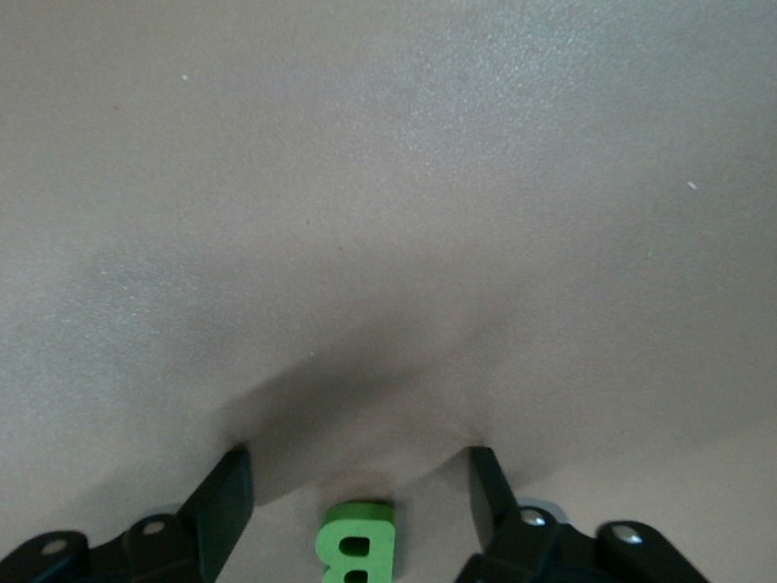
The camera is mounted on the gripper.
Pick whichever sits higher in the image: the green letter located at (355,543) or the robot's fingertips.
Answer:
the robot's fingertips
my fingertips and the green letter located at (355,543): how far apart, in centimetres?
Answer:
approximately 2.5 centimetres
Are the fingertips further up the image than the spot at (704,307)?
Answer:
no
